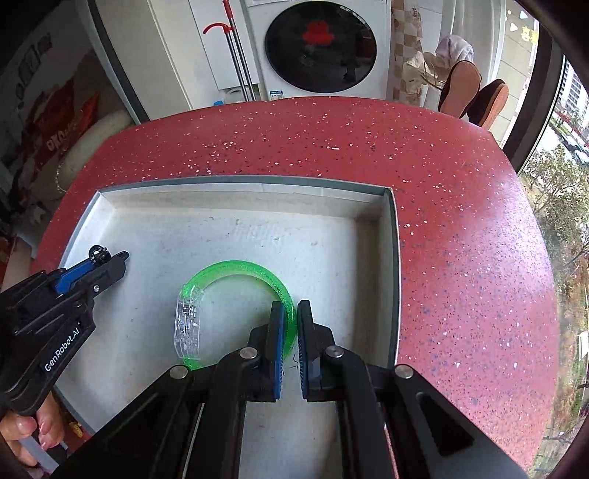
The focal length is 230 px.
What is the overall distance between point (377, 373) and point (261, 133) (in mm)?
250

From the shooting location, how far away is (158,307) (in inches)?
5.72

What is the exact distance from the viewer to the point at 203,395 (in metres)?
0.061

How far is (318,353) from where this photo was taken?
77 mm

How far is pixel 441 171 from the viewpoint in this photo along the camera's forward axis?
17.6 cm

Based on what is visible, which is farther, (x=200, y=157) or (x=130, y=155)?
(x=130, y=155)

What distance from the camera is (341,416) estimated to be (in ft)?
0.169

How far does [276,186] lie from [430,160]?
16.3 cm

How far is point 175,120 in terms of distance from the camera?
0.982ft

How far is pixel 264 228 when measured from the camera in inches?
6.46

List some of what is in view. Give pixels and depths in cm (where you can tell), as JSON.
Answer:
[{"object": "green bangle", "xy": [235, 272]}, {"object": "tray", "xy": [392, 258], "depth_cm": 10.9}]

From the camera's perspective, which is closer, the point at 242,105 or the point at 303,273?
the point at 303,273

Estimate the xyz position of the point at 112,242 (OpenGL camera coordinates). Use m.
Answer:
(-0.187, 0.010, -0.186)

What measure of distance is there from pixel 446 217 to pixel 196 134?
0.306m

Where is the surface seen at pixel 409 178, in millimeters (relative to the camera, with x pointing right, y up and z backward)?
(109, 66, -176)

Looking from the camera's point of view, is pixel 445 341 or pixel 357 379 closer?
pixel 357 379

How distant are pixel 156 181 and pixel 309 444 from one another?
0.751ft

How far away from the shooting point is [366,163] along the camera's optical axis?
190 millimetres
